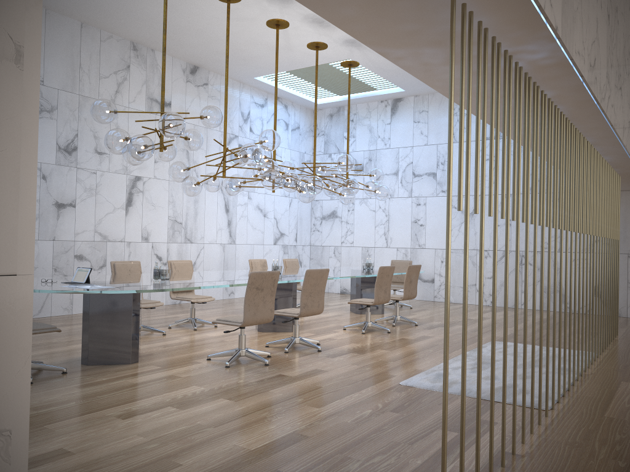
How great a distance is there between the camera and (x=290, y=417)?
405 centimetres

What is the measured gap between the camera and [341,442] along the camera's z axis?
3.57m

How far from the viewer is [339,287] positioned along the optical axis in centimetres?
1447

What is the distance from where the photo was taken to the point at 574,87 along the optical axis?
404 cm

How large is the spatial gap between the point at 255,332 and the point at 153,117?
5.17 meters

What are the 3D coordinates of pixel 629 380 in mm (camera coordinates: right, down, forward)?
(3154, 1452, 5468)

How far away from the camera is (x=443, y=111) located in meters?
13.0

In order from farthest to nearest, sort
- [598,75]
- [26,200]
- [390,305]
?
[390,305] > [598,75] > [26,200]

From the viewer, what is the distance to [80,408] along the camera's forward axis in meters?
4.15

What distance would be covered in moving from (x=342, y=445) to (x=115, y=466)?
54.2 inches

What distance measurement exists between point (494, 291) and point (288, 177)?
4755 millimetres

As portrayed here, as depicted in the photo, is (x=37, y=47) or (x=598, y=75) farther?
(x=598, y=75)

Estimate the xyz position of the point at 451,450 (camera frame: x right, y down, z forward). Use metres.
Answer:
(0.87, 1.37, 3.48)

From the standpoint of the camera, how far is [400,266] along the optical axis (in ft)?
38.5

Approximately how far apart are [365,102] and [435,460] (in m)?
11.8

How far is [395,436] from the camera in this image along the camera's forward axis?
3.71 metres

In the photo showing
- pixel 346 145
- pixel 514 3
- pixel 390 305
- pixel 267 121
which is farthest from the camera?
pixel 346 145

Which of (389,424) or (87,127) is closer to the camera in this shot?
(389,424)

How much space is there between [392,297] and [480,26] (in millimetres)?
6553

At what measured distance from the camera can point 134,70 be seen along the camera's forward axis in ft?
33.6

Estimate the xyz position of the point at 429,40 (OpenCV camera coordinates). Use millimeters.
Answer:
(671, -1143, 3193)

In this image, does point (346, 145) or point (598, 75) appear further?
point (346, 145)

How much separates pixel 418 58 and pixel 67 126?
293 inches
